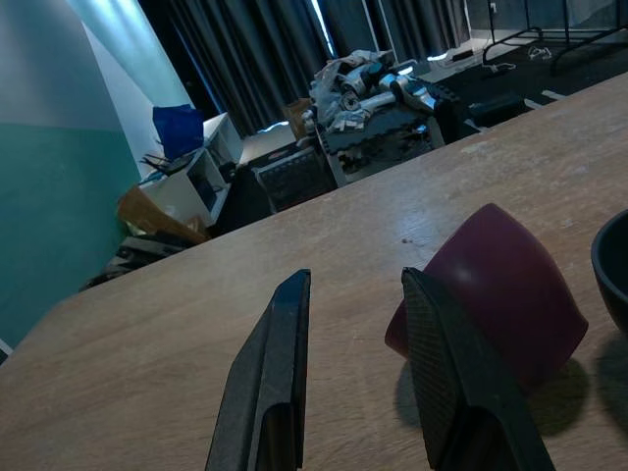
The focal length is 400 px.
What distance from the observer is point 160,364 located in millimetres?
288

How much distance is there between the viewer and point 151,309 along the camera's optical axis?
0.369 metres

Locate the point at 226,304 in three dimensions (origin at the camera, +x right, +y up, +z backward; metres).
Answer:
(-0.072, -0.059, -0.322)

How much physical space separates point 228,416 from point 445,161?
1.182 ft

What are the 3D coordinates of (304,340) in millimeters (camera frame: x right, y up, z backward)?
(-2, -21, -77)

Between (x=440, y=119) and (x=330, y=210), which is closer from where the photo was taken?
(x=330, y=210)

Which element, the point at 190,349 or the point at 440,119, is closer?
the point at 190,349

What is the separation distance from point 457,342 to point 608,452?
0.387 feet

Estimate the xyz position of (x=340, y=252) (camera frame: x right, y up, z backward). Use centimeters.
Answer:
(2.1, -1.7, -31.8)

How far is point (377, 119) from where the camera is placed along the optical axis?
1559 millimetres

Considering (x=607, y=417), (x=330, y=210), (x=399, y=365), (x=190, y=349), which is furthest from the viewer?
(x=330, y=210)

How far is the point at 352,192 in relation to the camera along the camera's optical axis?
407mm

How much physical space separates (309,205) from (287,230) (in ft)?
0.147

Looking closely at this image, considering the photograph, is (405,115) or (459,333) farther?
(405,115)

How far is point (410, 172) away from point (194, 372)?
267mm

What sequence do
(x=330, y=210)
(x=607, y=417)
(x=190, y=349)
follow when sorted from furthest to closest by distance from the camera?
(x=330, y=210) > (x=190, y=349) > (x=607, y=417)

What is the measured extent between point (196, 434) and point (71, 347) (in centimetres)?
22.1

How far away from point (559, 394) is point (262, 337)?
0.489 ft

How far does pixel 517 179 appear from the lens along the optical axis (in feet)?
0.994

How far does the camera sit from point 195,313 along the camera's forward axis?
1.081ft

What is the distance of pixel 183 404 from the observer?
243 millimetres

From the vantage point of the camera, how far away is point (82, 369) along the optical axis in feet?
1.075

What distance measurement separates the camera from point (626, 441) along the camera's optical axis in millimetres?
143
